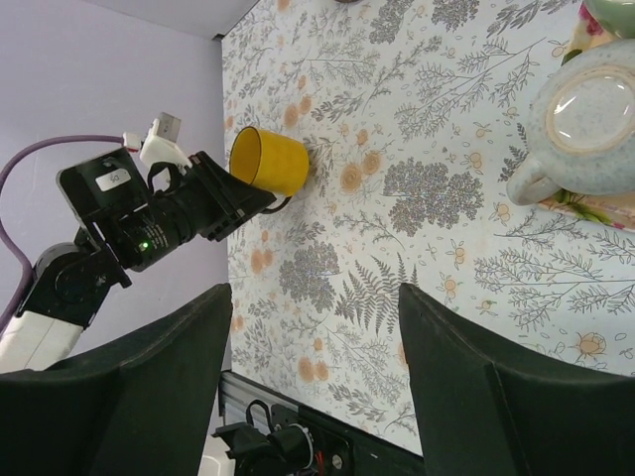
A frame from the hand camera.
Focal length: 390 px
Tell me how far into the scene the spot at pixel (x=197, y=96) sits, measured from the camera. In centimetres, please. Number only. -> 84.8
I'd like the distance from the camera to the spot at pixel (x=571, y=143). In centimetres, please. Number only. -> 23.9
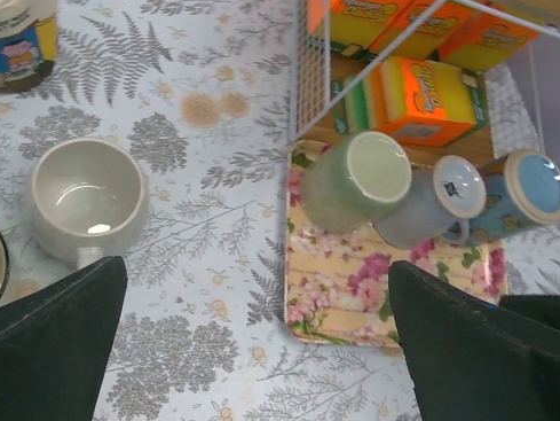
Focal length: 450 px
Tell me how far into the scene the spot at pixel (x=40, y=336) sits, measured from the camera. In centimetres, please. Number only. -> 9.2
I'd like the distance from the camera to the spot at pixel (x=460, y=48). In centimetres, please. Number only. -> 56.4
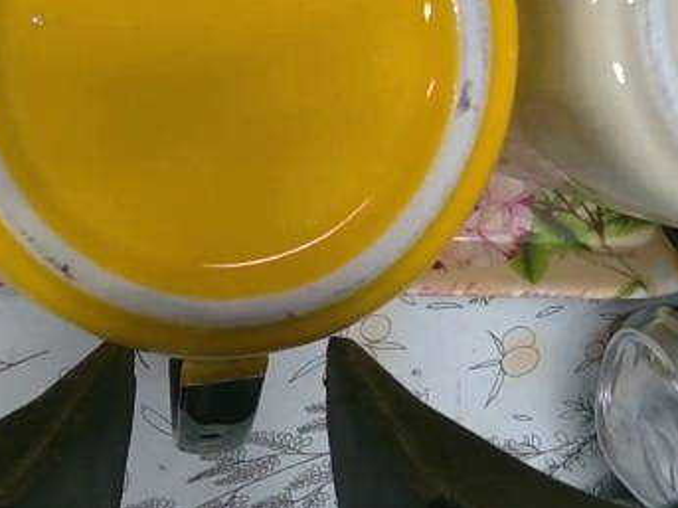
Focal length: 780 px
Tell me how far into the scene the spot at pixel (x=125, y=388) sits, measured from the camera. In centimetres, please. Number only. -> 12.5
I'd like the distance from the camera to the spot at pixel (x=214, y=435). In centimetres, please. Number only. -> 13.4
